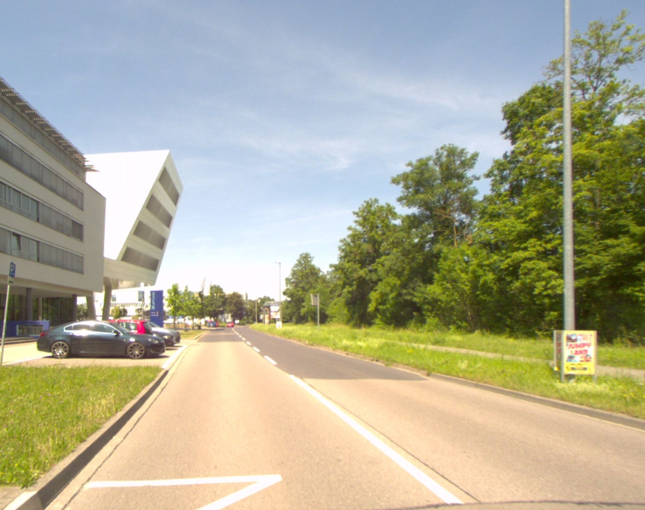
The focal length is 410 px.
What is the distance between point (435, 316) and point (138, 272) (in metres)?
42.9

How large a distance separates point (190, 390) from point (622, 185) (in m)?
22.0

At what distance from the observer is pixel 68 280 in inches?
1348

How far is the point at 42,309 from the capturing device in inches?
1640

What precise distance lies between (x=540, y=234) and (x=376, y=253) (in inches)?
1137

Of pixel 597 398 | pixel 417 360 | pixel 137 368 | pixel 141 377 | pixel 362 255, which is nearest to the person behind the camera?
pixel 597 398

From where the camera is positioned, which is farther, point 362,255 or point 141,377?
point 362,255

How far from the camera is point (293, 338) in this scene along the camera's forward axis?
104ft

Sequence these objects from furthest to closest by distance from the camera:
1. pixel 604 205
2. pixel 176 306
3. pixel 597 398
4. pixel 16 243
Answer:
pixel 176 306 > pixel 16 243 > pixel 604 205 > pixel 597 398

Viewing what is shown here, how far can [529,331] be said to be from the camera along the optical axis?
2680 centimetres

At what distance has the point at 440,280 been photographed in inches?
1615

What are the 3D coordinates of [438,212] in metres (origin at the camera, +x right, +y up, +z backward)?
(10.08, 3.55, -42.10)

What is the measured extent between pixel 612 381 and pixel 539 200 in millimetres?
19063

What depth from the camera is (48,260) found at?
102ft

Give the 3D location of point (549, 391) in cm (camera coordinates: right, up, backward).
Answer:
(423, -269, -864)

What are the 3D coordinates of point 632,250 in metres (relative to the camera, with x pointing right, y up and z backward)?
(14.05, -0.11, -23.02)

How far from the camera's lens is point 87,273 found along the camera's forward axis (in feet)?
126

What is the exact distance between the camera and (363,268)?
177ft

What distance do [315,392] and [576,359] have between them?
5151 millimetres

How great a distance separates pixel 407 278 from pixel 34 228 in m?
34.0

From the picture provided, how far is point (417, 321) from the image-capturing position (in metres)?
41.4

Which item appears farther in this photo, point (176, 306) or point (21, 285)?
point (176, 306)

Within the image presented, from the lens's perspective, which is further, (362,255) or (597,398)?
(362,255)
